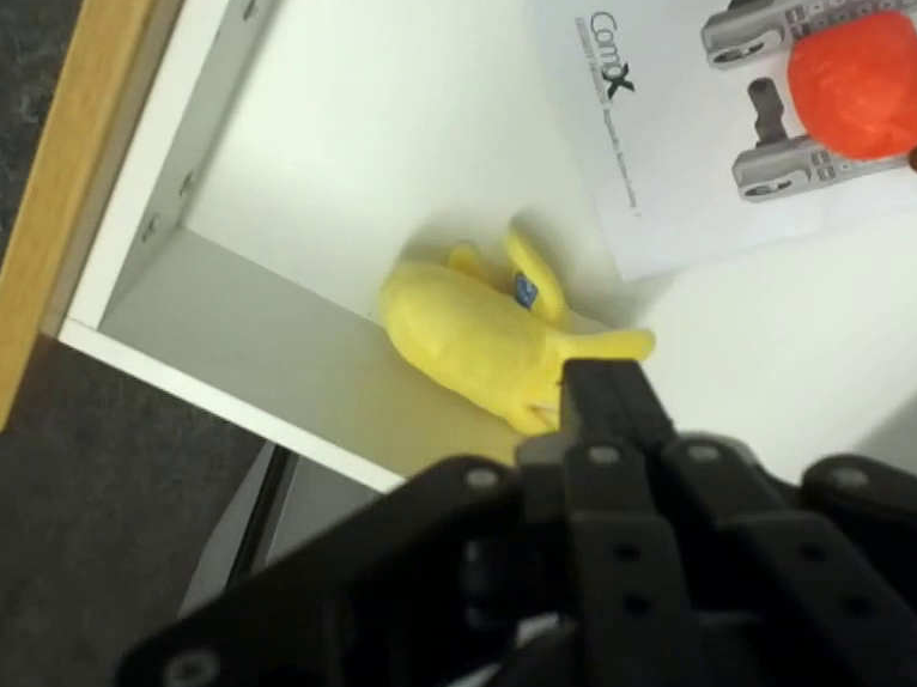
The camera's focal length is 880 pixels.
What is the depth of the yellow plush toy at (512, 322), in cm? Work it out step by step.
Actual size ~ 7.0 cm
Edges: (457, 393), (552, 271)
Apparent size = sqrt((552 - 457)**2 + (393 - 271)**2) = 155 px
Depth = focal length * actual size / apparent size = 880 * 7.0 / 155 = 39.7 cm
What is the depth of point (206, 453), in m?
1.562
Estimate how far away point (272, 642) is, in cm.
9.0
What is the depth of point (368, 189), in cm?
41.0
